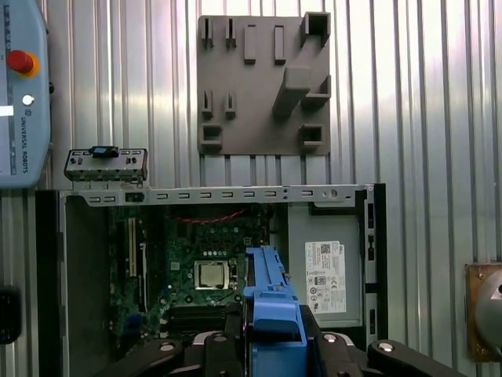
hey which is further back, the plain grey power supply seen at 326,228 or the green motherboard seen at 188,251
Tell me briefly.
=> the green motherboard
So how long's the small perforated metal panel seen at 106,163, in centimetres? Tell me briefly.
=> Probably 9.2 centimeters.
Depth to the round red button seen at 19,61, please. In centimetres, please. Tell me briefly.
=> Somewhere near 42.0 centimeters.
Any idea how wide the square silver processor seen at 212,275 is, in centimetres? Tell me briefly.
=> I'd put it at 5.2 centimeters.
What's the length of the vector from the plain grey power supply seen at 326,228 to the square silver processor seen at 212,275, in centimetres? Tell me briefly.
=> It's about 20.8 centimeters.
Am I right that the small perforated metal panel seen at 106,163 is wider than 3 centimeters?
=> yes
At what distance from the camera does the small perforated metal panel seen at 106,163 appear, in centimetres? Tell me briefly.
=> Roughly 35.0 centimeters from the viewpoint.
